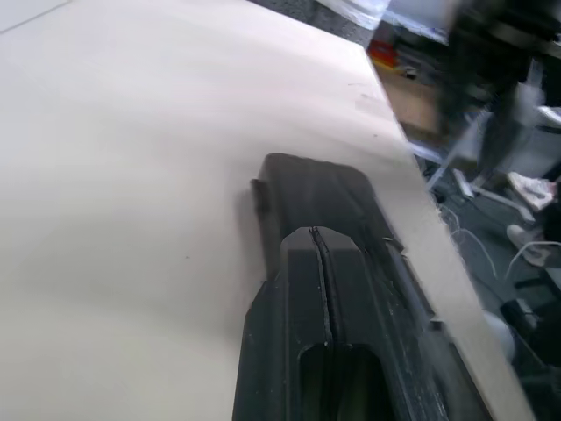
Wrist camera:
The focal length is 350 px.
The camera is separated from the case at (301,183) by 8.2 inches.
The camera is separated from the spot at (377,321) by 2.4 inches.
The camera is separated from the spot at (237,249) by 7.7 inches.
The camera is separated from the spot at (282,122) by 12.6 inches.
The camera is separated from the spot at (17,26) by 10.8 inches.
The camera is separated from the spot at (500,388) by 7.6 inches.
